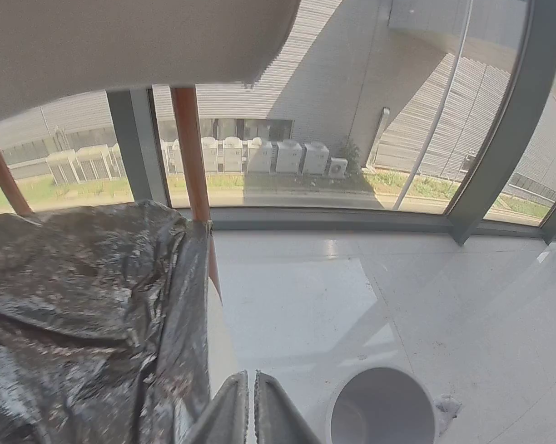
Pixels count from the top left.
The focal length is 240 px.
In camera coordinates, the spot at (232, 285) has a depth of 74 centimetres.
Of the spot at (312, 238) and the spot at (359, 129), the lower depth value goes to the spot at (359, 129).
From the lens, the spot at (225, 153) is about 82 centimetres away.
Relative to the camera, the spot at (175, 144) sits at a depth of 75 centimetres.
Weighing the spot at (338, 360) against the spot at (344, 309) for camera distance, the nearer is the spot at (338, 360).
